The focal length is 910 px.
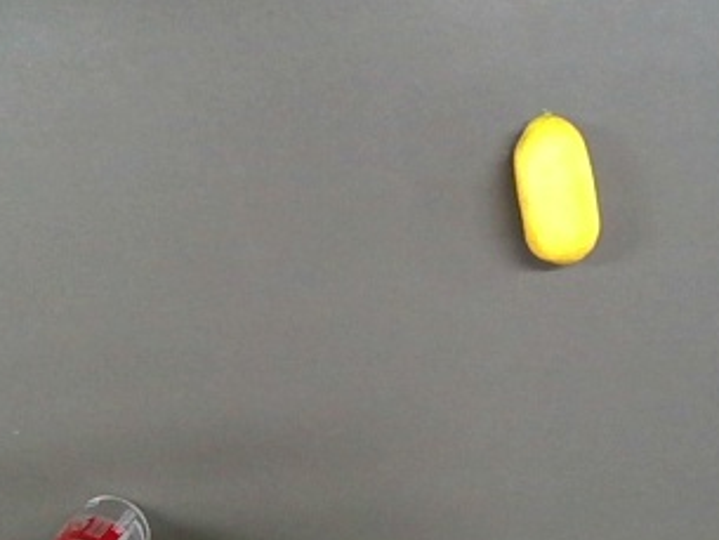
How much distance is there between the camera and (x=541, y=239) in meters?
0.527

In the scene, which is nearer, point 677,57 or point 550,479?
point 677,57

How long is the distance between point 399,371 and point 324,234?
0.100 meters

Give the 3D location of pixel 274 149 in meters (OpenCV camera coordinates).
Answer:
(-0.052, -0.074, 0.569)

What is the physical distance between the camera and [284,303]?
0.580m

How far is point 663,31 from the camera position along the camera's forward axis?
548 mm

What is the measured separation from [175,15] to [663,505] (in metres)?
0.440

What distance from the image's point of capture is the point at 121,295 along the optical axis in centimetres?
58.5

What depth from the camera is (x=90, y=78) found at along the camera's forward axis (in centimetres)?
56.9

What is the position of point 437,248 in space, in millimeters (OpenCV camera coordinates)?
(49, -13, 571)

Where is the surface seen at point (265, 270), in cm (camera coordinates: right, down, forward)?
(-5.9, 0.0, 57.8)

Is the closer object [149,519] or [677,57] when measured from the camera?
[677,57]

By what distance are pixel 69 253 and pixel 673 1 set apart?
0.404 metres

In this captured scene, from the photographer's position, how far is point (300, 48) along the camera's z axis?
1.838 feet

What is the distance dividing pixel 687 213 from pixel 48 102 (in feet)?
1.322

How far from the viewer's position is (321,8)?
0.556 metres

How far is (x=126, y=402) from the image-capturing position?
0.593m

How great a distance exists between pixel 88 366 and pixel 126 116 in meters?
0.162

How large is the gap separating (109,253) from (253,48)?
15.7cm

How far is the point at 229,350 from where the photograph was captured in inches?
23.06

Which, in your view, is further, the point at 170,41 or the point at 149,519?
the point at 149,519
